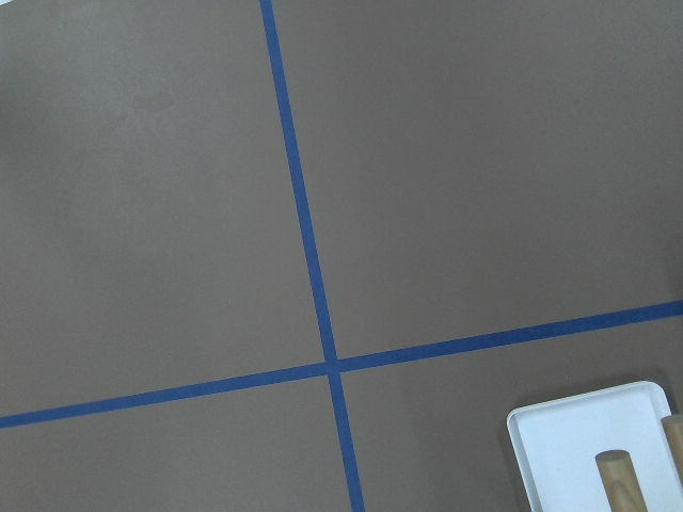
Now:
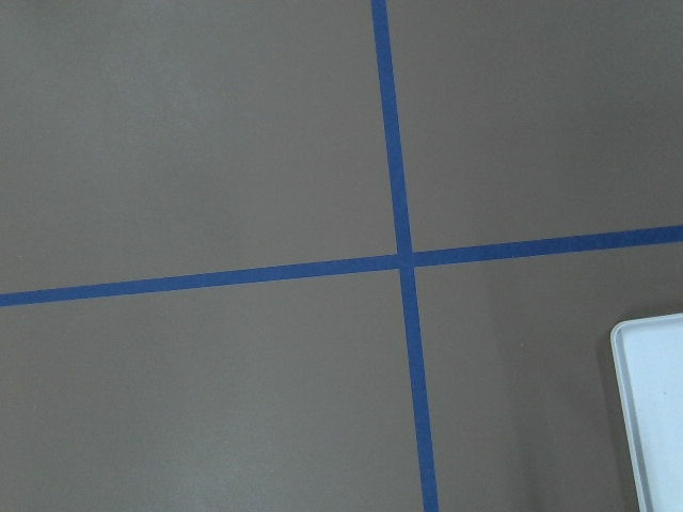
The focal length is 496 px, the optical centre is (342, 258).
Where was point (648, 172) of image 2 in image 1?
[521, 280]
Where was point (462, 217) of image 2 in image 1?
[376, 326]
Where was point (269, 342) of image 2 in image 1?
[221, 449]
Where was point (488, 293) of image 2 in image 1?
[403, 391]
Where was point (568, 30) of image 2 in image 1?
[445, 168]
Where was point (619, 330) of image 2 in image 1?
[513, 415]
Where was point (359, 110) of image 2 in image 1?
[283, 241]
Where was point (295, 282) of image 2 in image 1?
[239, 392]
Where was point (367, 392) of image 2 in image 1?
[309, 487]
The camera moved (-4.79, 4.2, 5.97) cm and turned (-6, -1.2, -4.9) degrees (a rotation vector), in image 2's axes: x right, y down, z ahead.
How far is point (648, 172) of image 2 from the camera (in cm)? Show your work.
Match in image 1: (521, 280)
Lens distortion: small
Corrected for the turn = (521, 280) rotated by (6, 1.2, 4.9) degrees = (532, 244)
Shift in x = 532 − 648 = -116 px
Pixels from centre = 532 − 342 = 190 px
Depth = (focal length × move right − pixels from centre × move ahead) / shift = (496 × (-4.79) − 190 × 5.97) / (-116) = (-2375.84 − 1134.3) / (-116) = -3510.14 / (-116) = 30.3 cm
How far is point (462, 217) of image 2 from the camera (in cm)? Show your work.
Match in image 1: (376, 326)
Lens distortion: small
Corrected for the turn = (376, 326) rotated by (6, 1.2, 4.9) degrees = (382, 277)
Shift in x = 382 − 462 = -80 px
Pixels from centre = 382 − 342 = 40 px
Depth = (focal length × move right − pixels from centre × move ahead) / shift = (496 × (-4.79) − 40 × 5.97) / (-80) = (-2375.84 − 238.8) / (-80) = -2614.64 / (-80) = 32.7 cm
